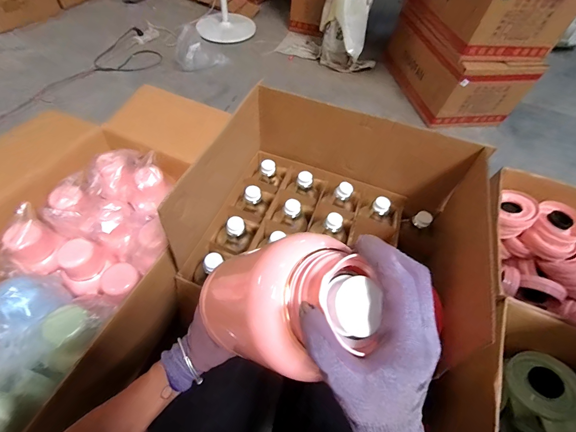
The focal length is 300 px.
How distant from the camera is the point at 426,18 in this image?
153.4 cm

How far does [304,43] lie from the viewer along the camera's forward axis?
197.8 centimetres

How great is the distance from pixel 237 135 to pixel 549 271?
99.1 cm

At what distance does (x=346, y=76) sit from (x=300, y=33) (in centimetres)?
52.4

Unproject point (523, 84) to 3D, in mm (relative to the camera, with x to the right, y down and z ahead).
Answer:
(1106, -620, 1431)

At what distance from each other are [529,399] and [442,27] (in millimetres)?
1518

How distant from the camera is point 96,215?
694 mm

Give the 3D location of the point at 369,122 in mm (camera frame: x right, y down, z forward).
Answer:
(229, -262, 843)

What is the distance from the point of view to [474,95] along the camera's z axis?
1444 millimetres

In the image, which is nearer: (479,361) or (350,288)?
(350,288)

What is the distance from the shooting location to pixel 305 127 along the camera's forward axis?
0.912 m

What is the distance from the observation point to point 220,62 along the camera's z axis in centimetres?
172.5

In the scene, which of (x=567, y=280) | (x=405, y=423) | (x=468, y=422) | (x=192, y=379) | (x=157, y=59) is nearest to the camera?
(x=405, y=423)

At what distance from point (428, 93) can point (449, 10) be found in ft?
1.152

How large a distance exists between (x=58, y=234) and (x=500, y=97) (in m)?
1.883

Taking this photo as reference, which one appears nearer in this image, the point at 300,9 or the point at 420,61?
the point at 420,61

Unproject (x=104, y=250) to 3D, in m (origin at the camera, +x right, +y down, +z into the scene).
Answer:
(-0.457, 0.087, 0.721)

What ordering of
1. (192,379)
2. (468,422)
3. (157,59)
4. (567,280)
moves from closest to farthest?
(192,379) → (468,422) → (567,280) → (157,59)

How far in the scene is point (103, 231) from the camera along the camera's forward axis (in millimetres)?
691

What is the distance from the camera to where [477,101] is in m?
1.479

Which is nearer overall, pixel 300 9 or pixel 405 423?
pixel 405 423

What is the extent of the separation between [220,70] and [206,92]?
176 mm

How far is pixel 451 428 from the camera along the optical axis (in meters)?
0.593
